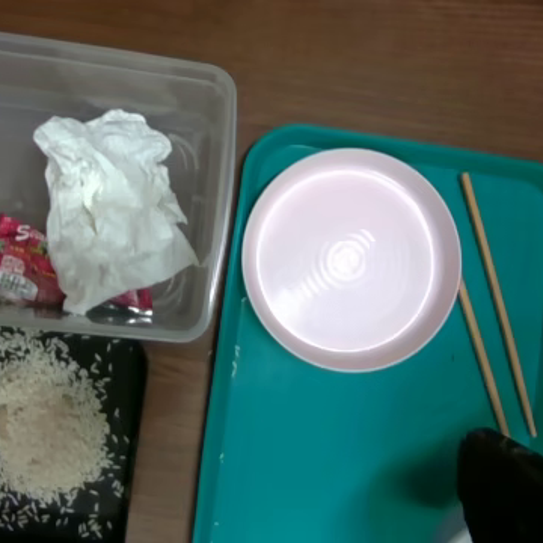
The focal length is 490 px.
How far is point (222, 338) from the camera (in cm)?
41.1
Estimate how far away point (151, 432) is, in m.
0.410
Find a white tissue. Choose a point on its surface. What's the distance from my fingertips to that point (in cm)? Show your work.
Where the fingertips would meet: at (221, 446), depth ≈ 9.5 cm
White tissue: at (119, 248), depth ≈ 37.5 cm
Forward = object depth - fingertip depth = 37.5 - 9.5 = 28.0 cm
Right of the fingertips ≈ -8.1 cm
Down from the fingertips ≈ -5.3 cm
Total distance = √(forward² + right² + down²) = √(28.0² + (-8.1)² + (-5.3)²) = 29.6 cm
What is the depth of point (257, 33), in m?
0.437
